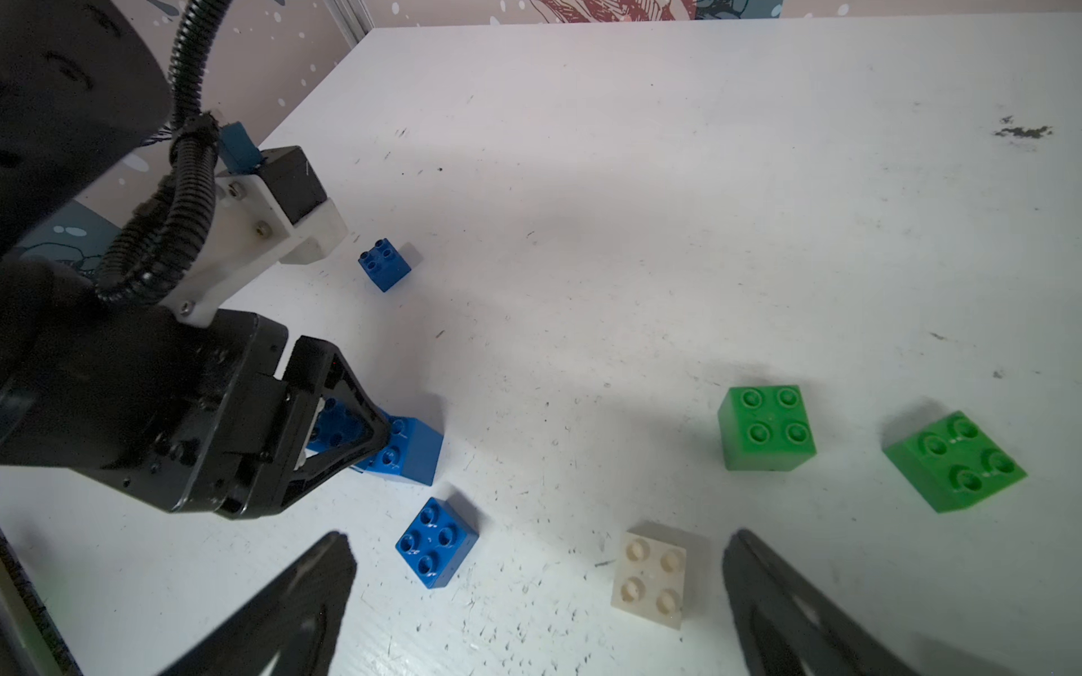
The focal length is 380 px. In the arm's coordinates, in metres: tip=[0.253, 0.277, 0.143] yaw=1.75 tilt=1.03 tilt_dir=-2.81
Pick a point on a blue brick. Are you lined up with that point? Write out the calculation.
Blue brick: pixel (437, 541)
Going straight down, the gripper lands at: (602, 569)
Error right in the image ≈ -0.086 m
Error up in the image ≈ 0.012 m
Image right, in the arm's axes = (cos(yaw), sin(yaw)) = (cos(1.75), sin(1.75)) = (-0.178, 0.984)
Image up, in the arm's axes = (-sin(yaw), cos(yaw)) = (-0.984, -0.178)
Move = error right × image right + error up × image up = -0.086 × (-0.178, 0.984) + 0.012 × (-0.984, -0.178) = (0.003, -0.087) m
Goal = tip + move = (0.253, 0.277) + (0.003, -0.087) = (0.256, 0.190) m
Length of the move = √(0.003² + (-0.087)²) = 0.087 m
Lined up (within 0.02 m)? 0.087 ≥ 0.02, so no
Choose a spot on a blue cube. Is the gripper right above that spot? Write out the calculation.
Blue cube: pixel (407, 461)
Going straight down, the gripper lands at: (602, 569)
Error right in the image ≈ -0.105 m
Error up in the image ≈ 0.049 m
Image right, in the arm's axes = (cos(yaw), sin(yaw)) = (cos(1.75), sin(1.75)) = (-0.178, 0.984)
Image up, in the arm's axes = (-sin(yaw), cos(yaw)) = (-0.984, -0.178)
Move = error right × image right + error up × image up = -0.105 × (-0.178, 0.984) + 0.049 × (-0.984, -0.178) = (-0.030, -0.112) m
Goal = tip + move = (0.253, 0.277) + (-0.030, -0.112) = (0.223, 0.165) m
Length of the move = √((-0.030)² + (-0.112)²) = 0.116 m
Lined up (within 0.02 m)? 0.116 ≥ 0.02, so no
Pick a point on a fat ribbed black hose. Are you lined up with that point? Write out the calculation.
Fat ribbed black hose: pixel (148, 259)
Going straight down, the gripper lands at: (602, 569)
Error right in the image ≈ -0.107 m
Error up in the image ≈ 0.069 m
Image right, in the arm's axes = (cos(yaw), sin(yaw)) = (cos(1.75), sin(1.75)) = (-0.178, 0.984)
Image up, in the arm's axes = (-sin(yaw), cos(yaw)) = (-0.984, -0.178)
Move = error right × image right + error up × image up = -0.107 × (-0.178, 0.984) + 0.069 × (-0.984, -0.178) = (-0.049, -0.118) m
Goal = tip + move = (0.253, 0.277) + (-0.049, -0.118) = (0.204, 0.159) m
Length of the move = √((-0.049)² + (-0.118)²) = 0.128 m
Lined up (within 0.02 m)? 0.128 ≥ 0.02, so no
